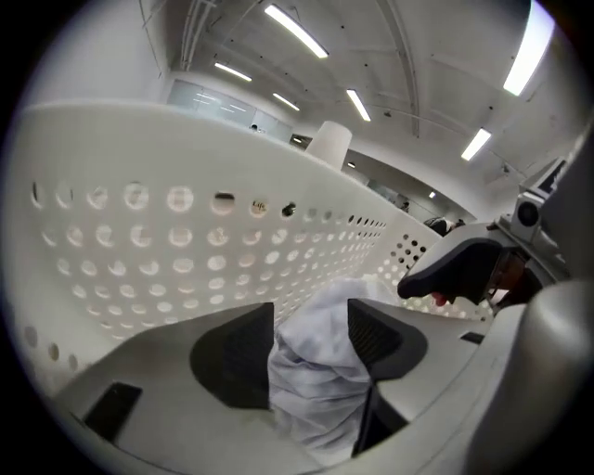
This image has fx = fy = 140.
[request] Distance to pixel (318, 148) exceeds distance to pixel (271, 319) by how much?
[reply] 0.33 meters
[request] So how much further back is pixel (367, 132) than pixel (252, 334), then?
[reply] 3.50 meters
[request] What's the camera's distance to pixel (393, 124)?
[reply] 3.09 meters
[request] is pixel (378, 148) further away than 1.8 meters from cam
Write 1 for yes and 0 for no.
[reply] 1
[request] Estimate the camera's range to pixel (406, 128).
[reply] 2.95 meters
